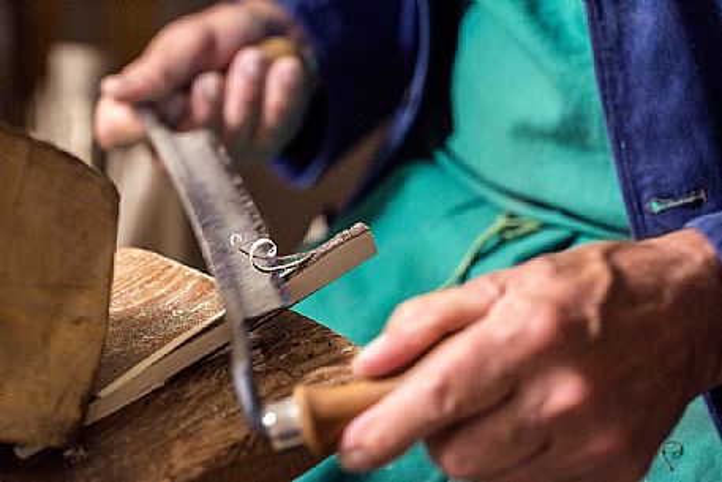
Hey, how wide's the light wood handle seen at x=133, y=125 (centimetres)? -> 2.8 centimetres wide.
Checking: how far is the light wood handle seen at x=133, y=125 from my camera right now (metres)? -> About 0.834 metres.
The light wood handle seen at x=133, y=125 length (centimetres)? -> Roughly 11.5 centimetres.
